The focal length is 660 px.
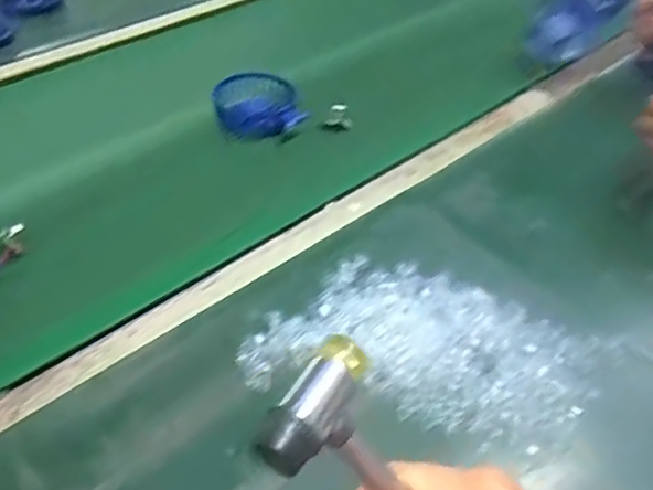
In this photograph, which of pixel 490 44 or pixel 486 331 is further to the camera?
pixel 490 44

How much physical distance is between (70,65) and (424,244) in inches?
22.72

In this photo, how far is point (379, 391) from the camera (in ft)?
1.465

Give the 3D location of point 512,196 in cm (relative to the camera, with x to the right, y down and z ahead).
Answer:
(17.6, -4.6, 63.5)

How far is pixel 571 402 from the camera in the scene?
45.4 centimetres

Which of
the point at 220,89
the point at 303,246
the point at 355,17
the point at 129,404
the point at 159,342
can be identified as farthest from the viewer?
the point at 355,17

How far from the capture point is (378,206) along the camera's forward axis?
0.600 meters

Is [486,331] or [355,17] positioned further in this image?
[355,17]

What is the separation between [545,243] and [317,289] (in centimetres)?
21.8

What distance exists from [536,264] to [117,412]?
1.184 ft

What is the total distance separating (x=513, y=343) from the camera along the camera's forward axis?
1.601 ft

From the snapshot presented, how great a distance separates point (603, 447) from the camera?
1.433ft

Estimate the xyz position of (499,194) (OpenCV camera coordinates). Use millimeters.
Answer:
(163, -47, 632)

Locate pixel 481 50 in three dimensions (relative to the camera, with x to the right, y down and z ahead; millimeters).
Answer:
(192, -243, 832)

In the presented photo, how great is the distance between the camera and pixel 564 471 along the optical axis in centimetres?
42.5

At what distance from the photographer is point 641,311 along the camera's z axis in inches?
21.39

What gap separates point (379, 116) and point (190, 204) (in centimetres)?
25.7

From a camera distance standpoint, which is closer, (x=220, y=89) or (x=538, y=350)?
(x=538, y=350)

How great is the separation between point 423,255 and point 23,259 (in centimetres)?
47.1

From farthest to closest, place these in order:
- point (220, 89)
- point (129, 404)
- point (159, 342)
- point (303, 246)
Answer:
point (220, 89) > point (303, 246) > point (159, 342) > point (129, 404)

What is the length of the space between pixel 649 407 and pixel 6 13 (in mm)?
862

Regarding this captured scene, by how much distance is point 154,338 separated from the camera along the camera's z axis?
1.539 ft

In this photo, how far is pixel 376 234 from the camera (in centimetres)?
57.6
